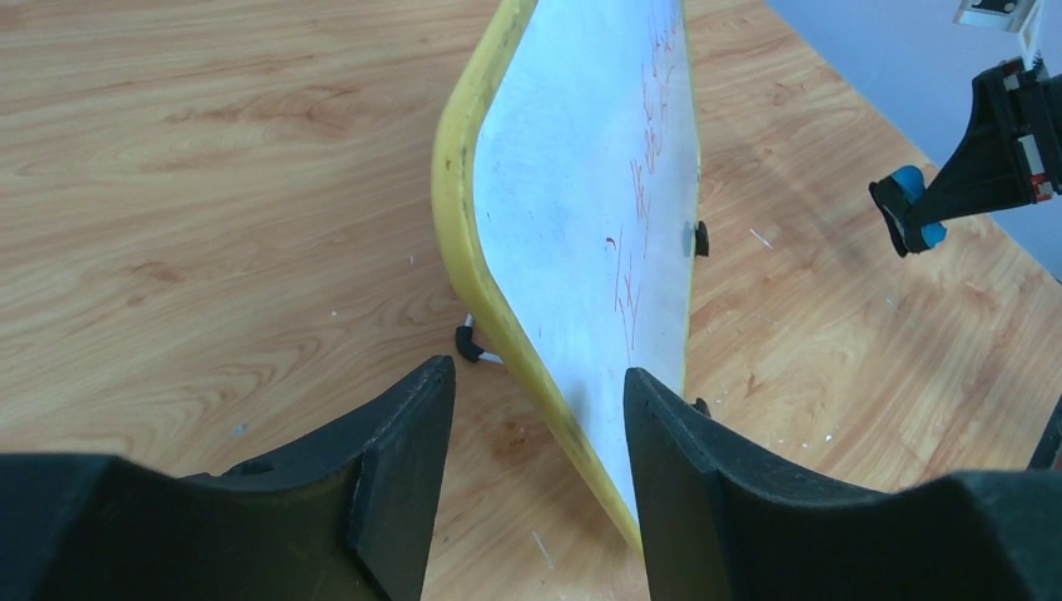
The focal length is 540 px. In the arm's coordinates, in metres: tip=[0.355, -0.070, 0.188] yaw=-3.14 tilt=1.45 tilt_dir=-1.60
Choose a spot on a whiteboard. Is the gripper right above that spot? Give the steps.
Whiteboard: pixel (587, 149)
Where the gripper would land: (537, 373)
Error right in the picture ≈ 0.005 m
Error up in the picture ≈ 0.059 m
Picture right, in the arm's axes = (cos(yaw), sin(yaw)) = (cos(-3.14), sin(-3.14)) = (-1.000, -0.002)
Picture up, in the arm's axes = (-sin(yaw), cos(yaw)) = (0.002, -1.000)
Move = error right × picture right + error up × picture up = 0.005 × (-1.000, -0.002) + 0.059 × (0.002, -1.000) = (-0.005, -0.059) m
New position = tip + move = (0.355, -0.070) + (-0.005, -0.059) = (0.350, -0.129) m
Length of the move = √((-0.005)² + (-0.059)²) = 0.059 m
Lined up (within 0.02 m)? 0.059 ≥ 0.02, so no
